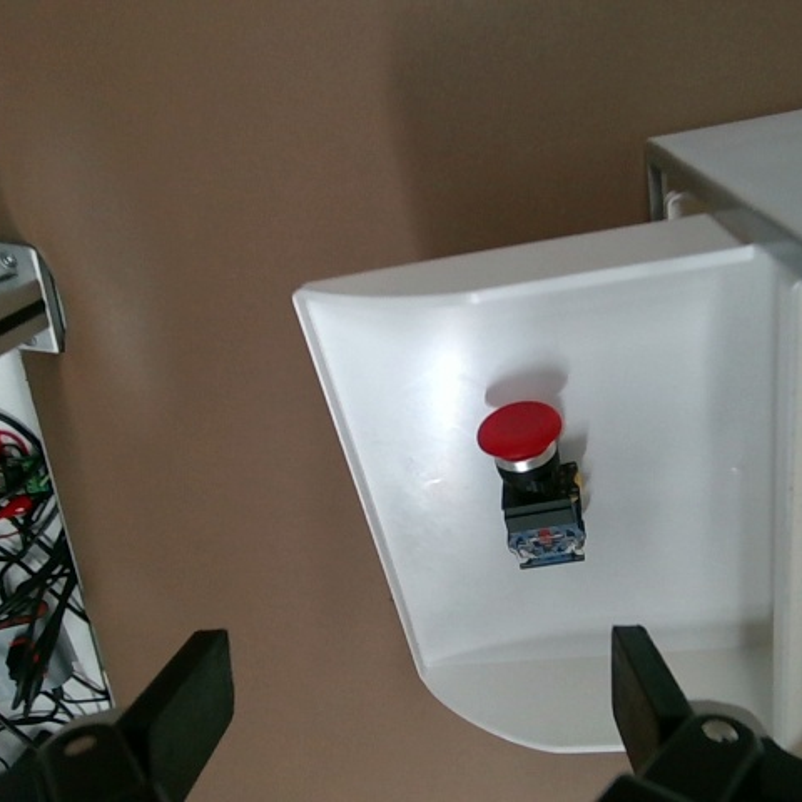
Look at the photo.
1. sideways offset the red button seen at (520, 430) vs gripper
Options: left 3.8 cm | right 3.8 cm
right 3.8 cm
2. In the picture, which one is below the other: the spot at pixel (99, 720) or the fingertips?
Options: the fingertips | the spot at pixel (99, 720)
the spot at pixel (99, 720)
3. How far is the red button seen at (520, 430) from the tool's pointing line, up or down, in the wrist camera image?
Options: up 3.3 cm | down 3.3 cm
up 3.3 cm
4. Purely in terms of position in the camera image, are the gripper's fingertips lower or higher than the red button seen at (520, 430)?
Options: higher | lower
lower
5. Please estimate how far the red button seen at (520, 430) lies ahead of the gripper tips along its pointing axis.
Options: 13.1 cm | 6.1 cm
13.1 cm
